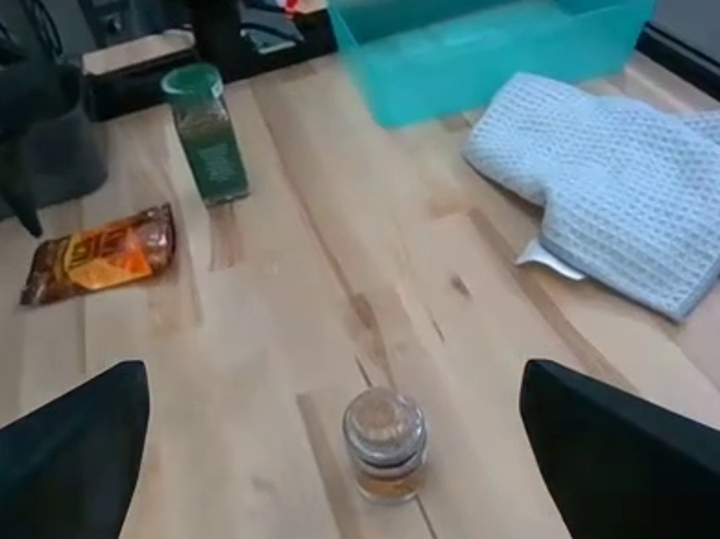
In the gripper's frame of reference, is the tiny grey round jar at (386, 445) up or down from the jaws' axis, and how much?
down 0.110 m
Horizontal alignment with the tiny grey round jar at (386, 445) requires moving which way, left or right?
right
